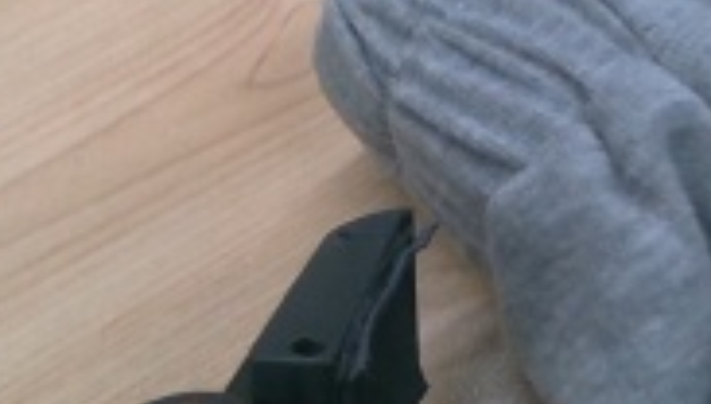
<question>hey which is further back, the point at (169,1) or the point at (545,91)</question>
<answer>The point at (169,1).</answer>
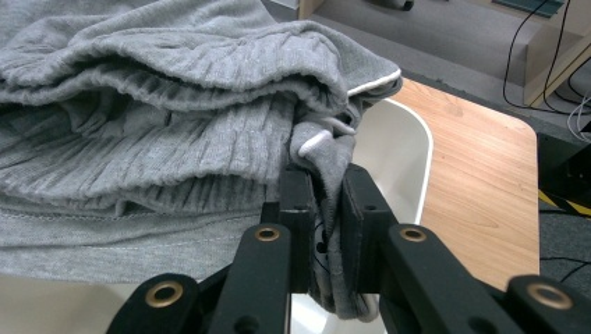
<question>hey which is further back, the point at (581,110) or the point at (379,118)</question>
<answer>The point at (581,110).</answer>
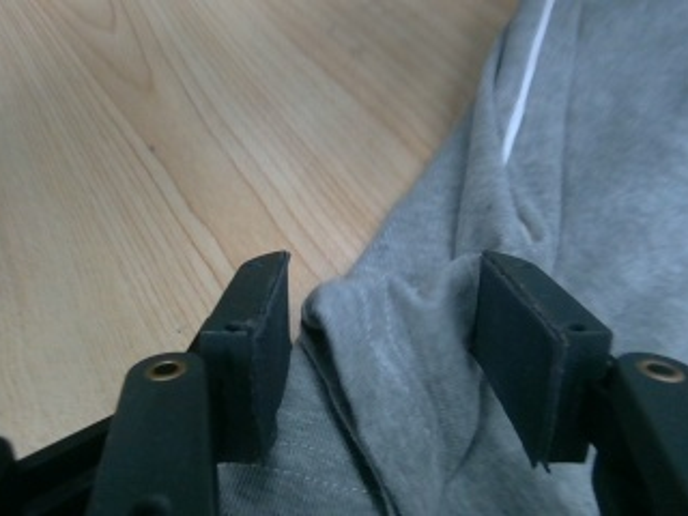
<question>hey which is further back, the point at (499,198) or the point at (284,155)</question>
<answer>The point at (284,155).</answer>
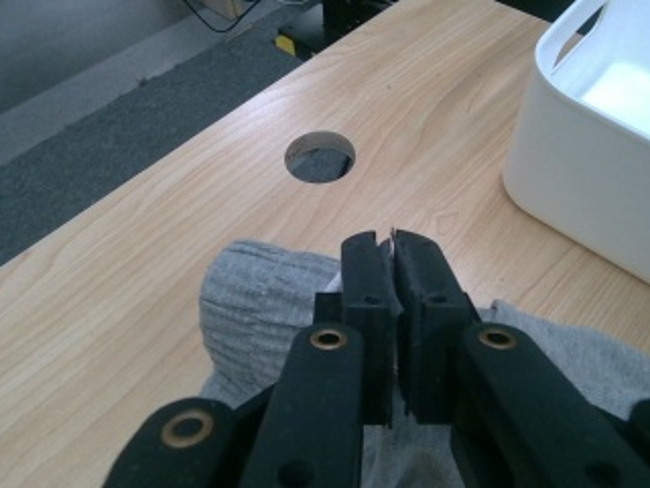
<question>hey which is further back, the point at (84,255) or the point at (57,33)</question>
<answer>The point at (57,33).</answer>
